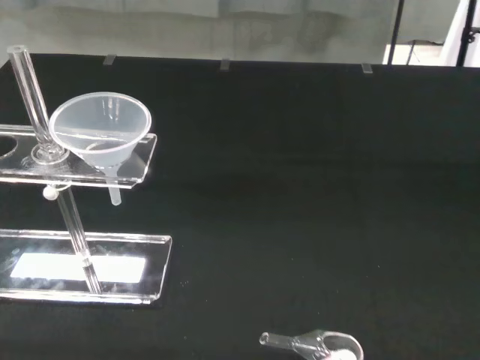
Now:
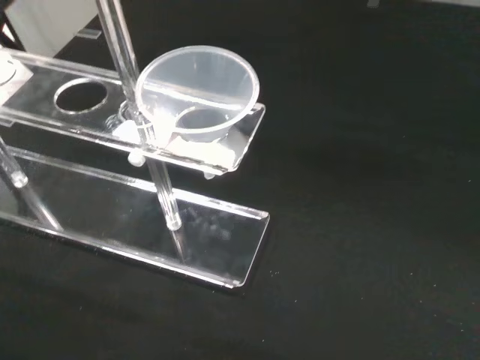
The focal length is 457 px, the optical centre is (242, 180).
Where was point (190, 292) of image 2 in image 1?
[111, 315]
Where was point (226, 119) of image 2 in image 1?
[127, 147]
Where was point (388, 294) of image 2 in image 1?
[278, 279]
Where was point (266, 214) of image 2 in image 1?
[168, 237]
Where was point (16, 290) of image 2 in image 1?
out of view
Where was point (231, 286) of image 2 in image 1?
[148, 302]
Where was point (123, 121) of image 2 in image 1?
[36, 160]
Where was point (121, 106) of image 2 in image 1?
[33, 150]
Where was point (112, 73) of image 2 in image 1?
[17, 127]
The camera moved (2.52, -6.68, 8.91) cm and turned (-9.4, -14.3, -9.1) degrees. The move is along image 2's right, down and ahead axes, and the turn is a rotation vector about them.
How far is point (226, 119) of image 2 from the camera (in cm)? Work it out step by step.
In image 1: (127, 147)
Lens distortion: small
Without the rotation = (127, 147) rotated by (9.4, 14.3, 9.1) degrees = (254, 63)
Shift in y = 63 - 119 = -56 px
Pixels from centre = 63 - 180 = -117 px
Depth = (focal length * move down - pixels from centre * move ahead) / shift = (457 * (-6.68) - (-117) * 8.91) / (-56) = (-3052.76 - (-1042.47)) / (-56) = -2010.29 / (-56) = 35.9 cm
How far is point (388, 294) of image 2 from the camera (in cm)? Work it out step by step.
In image 1: (278, 279)
Lens distortion: small
Without the rotation = (278, 279) rotated by (9.4, 14.3, 9.1) degrees = (384, 219)
Shift in y = 219 - 294 = -75 px
Pixels from centre = 219 - 180 = 39 px
Depth = (focal length * move down - pixels from centre * move ahead) / shift = (457 * (-6.68) - 39 * 8.91) / (-75) = (-3052.76 - 347.49) / (-75) = -3400.25 / (-75) = 45.3 cm
